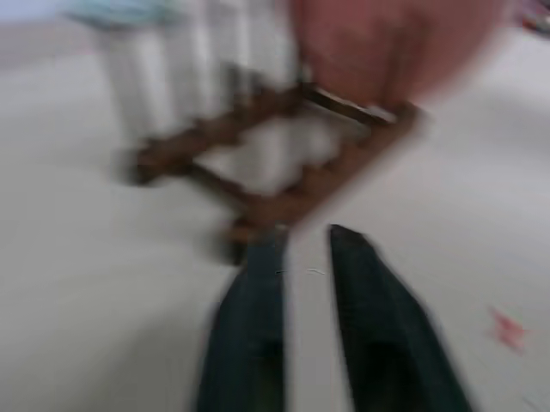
The photo places the surface at (x=408, y=125) at a depth of 253 millimetres.
Comparing the surface at (x=380, y=83) and the surface at (x=377, y=305), the more distant object is the surface at (x=380, y=83).
Looking through the camera, the surface at (x=439, y=353) is about 61 millimetres away.
Measured from the camera, the surface at (x=365, y=139) is 234 millimetres away.
By my estimate, the surface at (x=168, y=160) is 213 millimetres from the camera.
